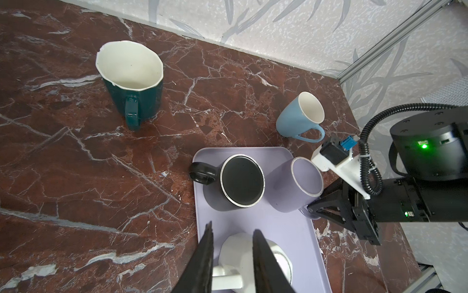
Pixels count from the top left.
the pale blue mug at (298, 114) approach depth from the gripper tips (centimetres): 31
the pale blue mug at (298, 114) left-right relation to gripper: right
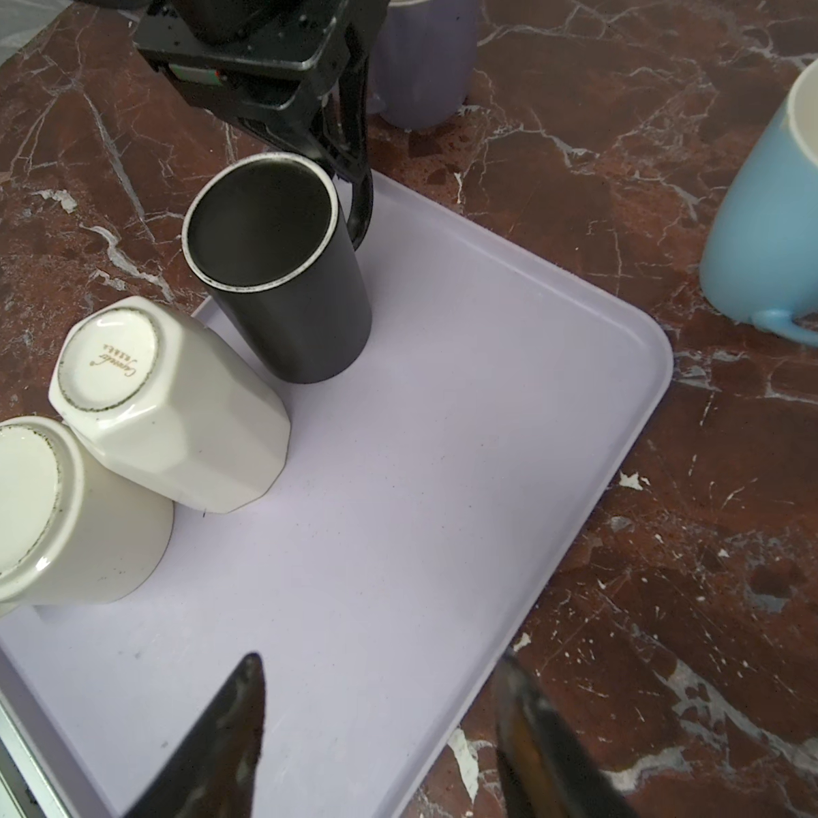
the black mug at (281, 283) approach depth from the gripper tips (centimetres): 15
the black mug at (281, 283) left-right relation to gripper: left
